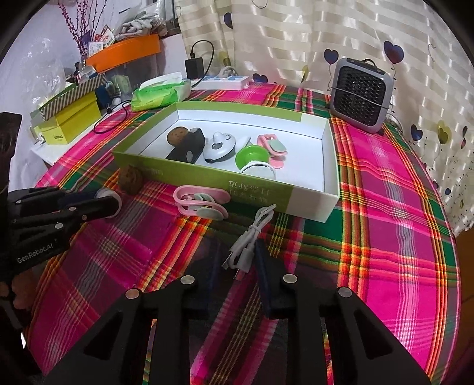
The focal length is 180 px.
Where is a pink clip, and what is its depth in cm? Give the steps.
Position in the image: (183, 195)
Edge pixels: (173, 198), (223, 204)
Span in the image = √((223 - 173)² + (204 - 198)²) = 50 px
Physical span ≈ 4.3 cm
Depth = focal length · physical span / span in the image = 180 · 4.3 / 50 = 15.5 cm
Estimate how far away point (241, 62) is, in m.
0.424
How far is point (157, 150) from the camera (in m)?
0.229
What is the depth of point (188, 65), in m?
0.399
